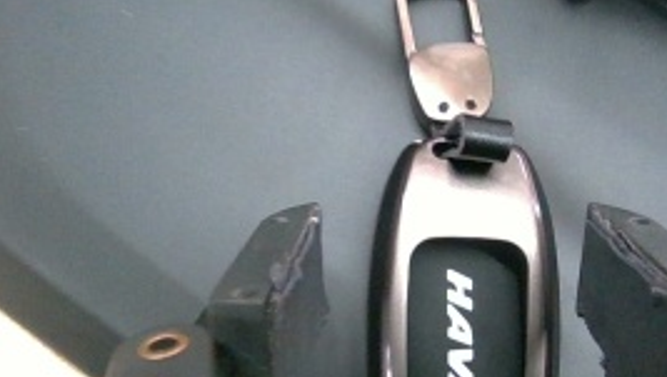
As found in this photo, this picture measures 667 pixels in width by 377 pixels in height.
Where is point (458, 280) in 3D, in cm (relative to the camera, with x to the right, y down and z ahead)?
(2.3, 1.7, 9.6)

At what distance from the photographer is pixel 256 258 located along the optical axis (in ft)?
0.268

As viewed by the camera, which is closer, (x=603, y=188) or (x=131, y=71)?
(x=603, y=188)

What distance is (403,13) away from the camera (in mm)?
145

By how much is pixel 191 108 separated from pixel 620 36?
0.383ft

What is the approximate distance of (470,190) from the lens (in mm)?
101

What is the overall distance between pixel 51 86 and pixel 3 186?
28mm

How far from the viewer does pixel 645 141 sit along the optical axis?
13.3 centimetres

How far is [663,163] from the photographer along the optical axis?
0.430 ft

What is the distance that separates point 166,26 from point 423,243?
99 mm

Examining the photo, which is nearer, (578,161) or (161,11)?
(578,161)

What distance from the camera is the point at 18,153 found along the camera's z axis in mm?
150

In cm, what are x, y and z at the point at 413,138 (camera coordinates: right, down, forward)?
(2.1, -1.3, 14.0)

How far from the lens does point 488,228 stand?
0.097 m

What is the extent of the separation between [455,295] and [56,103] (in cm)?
11.7

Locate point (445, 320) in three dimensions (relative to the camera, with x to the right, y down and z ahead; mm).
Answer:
(20, 23, 94)

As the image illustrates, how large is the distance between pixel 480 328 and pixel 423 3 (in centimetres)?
9.4

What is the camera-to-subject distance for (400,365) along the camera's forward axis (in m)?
0.092

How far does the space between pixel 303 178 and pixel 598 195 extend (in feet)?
0.247

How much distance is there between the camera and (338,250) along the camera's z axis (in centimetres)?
13.5
